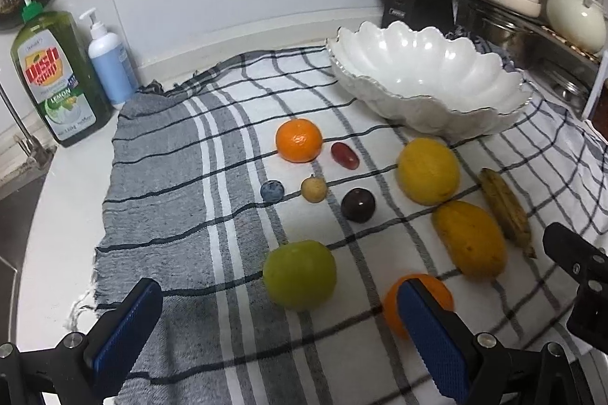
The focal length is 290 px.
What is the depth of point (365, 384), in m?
0.15
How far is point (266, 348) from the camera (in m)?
0.18
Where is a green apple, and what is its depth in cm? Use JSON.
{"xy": [299, 272], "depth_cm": 16.7}
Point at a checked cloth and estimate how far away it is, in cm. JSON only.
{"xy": [240, 389], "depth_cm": 15.7}
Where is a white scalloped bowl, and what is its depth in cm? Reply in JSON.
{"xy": [433, 84], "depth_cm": 36.9}
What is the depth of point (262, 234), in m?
0.24
